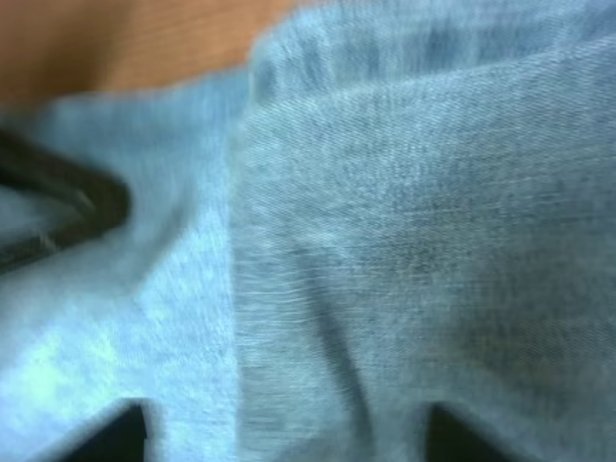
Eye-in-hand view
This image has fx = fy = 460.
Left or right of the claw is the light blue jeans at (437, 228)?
right

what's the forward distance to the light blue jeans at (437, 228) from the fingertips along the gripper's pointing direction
about 7.2 cm

